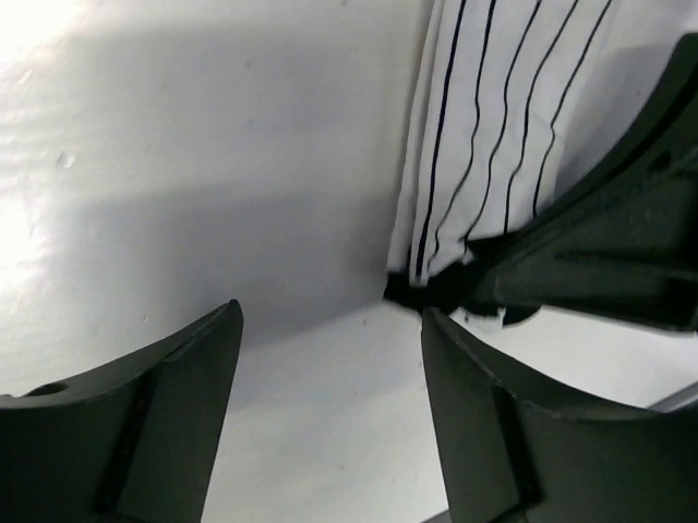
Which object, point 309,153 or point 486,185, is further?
point 486,185

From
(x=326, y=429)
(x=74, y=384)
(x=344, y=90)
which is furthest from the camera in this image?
(x=326, y=429)

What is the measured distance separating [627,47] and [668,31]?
0.079 ft

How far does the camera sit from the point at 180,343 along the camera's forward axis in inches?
4.06

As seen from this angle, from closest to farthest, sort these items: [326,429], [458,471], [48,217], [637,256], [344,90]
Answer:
[458,471]
[48,217]
[344,90]
[637,256]
[326,429]

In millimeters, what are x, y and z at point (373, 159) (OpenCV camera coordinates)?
(9, -38, 155)

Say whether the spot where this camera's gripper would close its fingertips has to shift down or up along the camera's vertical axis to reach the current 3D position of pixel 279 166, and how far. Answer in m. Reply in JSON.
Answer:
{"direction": "up", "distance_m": 0.050}

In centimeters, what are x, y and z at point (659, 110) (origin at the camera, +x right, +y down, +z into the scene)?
(11.3, -5.6, 15.4)

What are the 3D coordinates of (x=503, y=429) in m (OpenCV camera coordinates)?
(0.026, 0.028, 0.071)

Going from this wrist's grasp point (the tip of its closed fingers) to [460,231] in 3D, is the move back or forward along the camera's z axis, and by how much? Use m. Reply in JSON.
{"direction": "forward", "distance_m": 0.028}

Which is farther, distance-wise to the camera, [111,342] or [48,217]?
[111,342]

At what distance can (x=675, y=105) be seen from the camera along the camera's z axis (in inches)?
5.84

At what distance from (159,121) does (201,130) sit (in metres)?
0.012

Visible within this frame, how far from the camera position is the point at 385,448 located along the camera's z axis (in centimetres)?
22.0

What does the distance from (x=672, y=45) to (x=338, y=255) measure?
0.599 ft

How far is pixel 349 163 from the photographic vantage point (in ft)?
0.499

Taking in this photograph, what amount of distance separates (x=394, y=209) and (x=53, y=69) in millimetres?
114

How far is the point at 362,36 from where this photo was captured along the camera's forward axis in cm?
13.7

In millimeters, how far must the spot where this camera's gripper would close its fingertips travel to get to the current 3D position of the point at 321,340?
31

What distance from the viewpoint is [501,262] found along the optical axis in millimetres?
174

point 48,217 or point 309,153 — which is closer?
point 48,217

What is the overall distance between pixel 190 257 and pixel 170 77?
55mm

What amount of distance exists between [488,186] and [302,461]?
0.491 feet

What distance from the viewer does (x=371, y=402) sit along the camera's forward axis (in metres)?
0.203

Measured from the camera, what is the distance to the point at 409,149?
0.524 ft

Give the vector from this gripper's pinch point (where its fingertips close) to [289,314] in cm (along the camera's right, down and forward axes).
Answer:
(-1.7, 0.2, 1.7)

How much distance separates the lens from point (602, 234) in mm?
161
